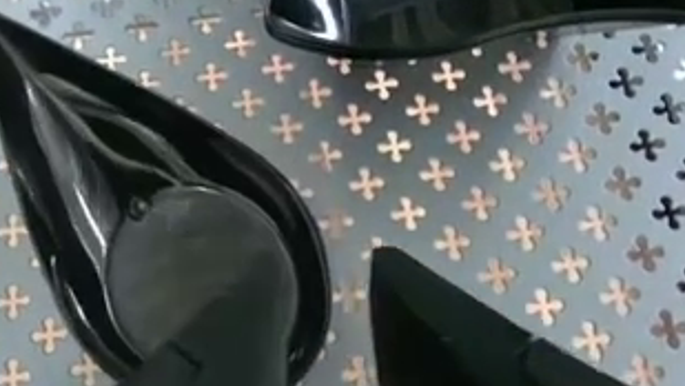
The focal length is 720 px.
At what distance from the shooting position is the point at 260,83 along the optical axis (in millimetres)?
168

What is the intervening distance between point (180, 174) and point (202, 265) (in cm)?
1.8

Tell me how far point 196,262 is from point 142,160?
2.2 centimetres

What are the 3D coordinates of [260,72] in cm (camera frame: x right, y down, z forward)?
(-2.0, -2.9, 16.9)

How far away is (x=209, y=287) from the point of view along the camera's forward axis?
128 millimetres

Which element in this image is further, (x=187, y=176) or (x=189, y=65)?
(x=189, y=65)

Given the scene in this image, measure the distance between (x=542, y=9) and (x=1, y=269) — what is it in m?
0.133

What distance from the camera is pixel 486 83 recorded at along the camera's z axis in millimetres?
169

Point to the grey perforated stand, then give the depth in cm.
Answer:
(610, 216), 15.9 cm

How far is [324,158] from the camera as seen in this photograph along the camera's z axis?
0.161 meters

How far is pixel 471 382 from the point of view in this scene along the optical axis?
7.1 centimetres

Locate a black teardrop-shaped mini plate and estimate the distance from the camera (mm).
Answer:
(89,169), 133 mm

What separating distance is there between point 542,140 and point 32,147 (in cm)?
10.9

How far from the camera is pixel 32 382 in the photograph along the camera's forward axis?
144mm

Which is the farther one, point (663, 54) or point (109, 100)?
point (663, 54)

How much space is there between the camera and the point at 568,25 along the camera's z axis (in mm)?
145

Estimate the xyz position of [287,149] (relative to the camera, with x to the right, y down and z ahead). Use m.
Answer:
(-0.013, -0.010, 0.162)

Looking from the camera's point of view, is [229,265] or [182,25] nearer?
[229,265]

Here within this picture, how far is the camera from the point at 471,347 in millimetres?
75
